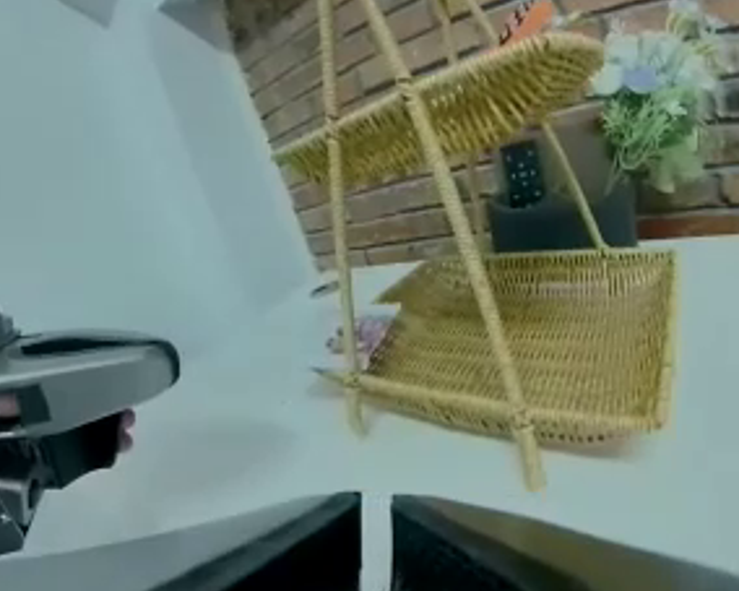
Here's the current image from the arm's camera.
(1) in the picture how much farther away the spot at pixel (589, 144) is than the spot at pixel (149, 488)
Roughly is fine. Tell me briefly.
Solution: Close to 0.07 m.
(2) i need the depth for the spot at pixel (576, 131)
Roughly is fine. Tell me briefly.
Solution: It's about 0.39 m away.
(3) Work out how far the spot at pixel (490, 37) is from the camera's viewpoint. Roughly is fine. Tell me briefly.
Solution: 0.26 m.
